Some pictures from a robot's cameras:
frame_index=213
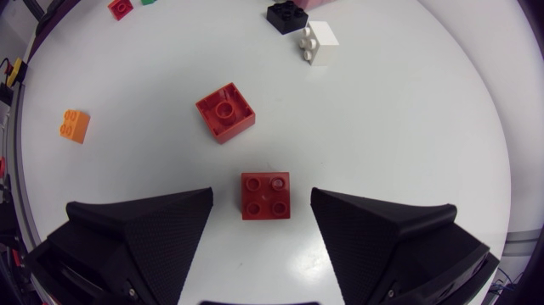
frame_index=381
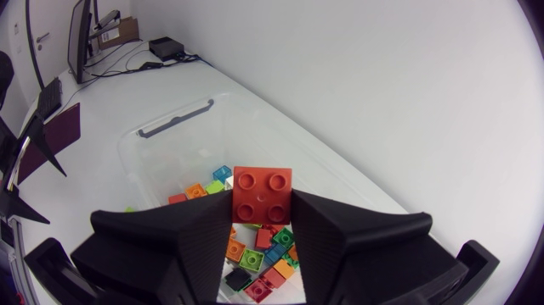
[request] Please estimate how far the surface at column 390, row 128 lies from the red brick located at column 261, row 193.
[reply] about 38.6 cm
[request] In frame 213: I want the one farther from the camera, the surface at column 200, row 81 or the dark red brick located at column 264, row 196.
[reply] the surface at column 200, row 81
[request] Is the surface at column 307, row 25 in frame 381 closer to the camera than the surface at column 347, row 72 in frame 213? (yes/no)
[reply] no
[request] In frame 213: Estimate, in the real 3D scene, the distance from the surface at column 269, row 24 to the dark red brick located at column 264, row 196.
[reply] about 17.6 cm
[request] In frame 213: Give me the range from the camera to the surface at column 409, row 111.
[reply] about 16.7 cm
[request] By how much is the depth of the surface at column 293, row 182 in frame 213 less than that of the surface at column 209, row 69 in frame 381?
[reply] 57.0 cm
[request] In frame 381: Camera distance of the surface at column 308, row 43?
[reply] about 41.1 cm
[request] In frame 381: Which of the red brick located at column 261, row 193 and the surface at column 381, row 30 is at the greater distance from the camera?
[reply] the surface at column 381, row 30
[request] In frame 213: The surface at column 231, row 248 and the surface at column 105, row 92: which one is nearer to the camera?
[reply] the surface at column 231, row 248
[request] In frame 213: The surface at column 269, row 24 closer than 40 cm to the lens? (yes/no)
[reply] yes
